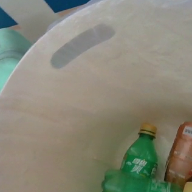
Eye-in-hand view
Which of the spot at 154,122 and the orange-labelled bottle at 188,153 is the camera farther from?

The spot at 154,122.

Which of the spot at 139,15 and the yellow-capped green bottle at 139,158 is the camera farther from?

The yellow-capped green bottle at 139,158.

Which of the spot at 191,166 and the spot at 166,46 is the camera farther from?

The spot at 191,166.

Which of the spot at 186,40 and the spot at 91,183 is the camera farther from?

The spot at 91,183.

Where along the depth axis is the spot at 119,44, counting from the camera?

Around 29.8 cm.

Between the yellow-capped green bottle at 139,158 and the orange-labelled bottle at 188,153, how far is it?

Around 7.6 cm.

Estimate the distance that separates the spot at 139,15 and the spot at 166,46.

Around 5.2 cm.

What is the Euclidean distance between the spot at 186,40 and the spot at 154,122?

Around 21.2 cm.

